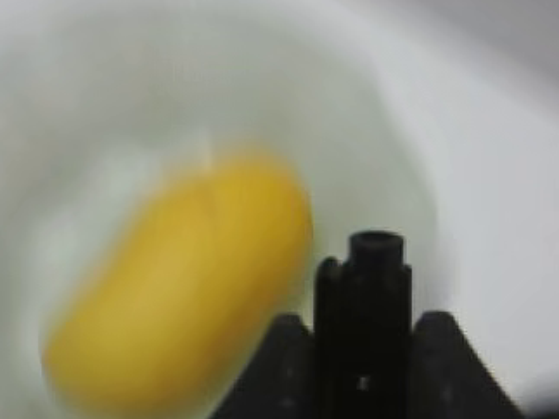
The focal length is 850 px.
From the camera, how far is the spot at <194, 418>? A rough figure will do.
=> 35 centimeters
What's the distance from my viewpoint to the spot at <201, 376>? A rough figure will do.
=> 35 centimeters
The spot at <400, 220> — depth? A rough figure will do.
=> 44 centimeters
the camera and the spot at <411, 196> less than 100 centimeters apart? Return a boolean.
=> true
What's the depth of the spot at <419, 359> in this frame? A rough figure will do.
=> 10 centimeters
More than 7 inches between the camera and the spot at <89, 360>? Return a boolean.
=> true
